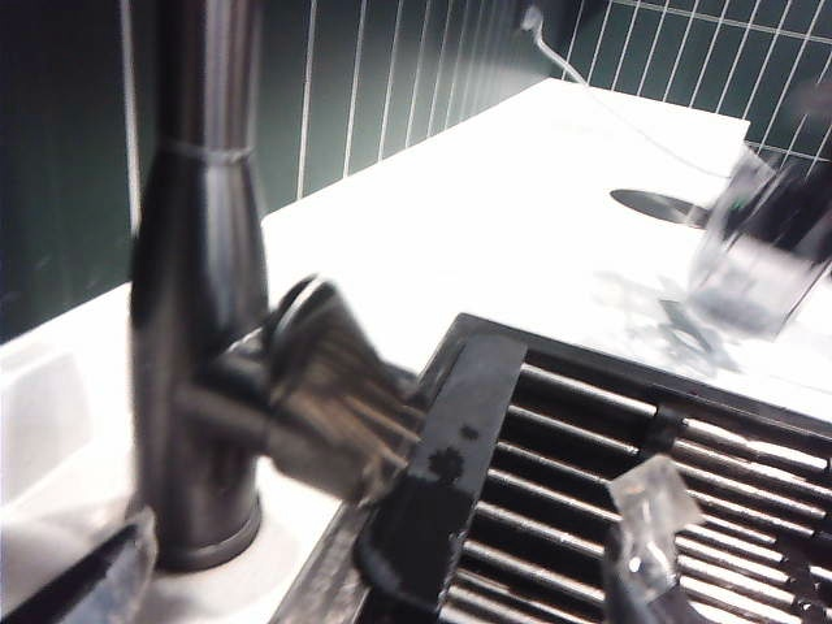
how far ahead of the gripper tips is the faucet at 196,313 along its axis
8cm
How much further along its pointing direction must the tool tip go to reach the level of the mug at 748,254?
27cm
How far to the side of the end effector does the mug at 748,254 lie?
Right by 20cm
How far off is the lever handle at 326,391 from the hand's fingertips?
3cm
sideways move needed to align with the faucet at 196,313?
Left by 6cm
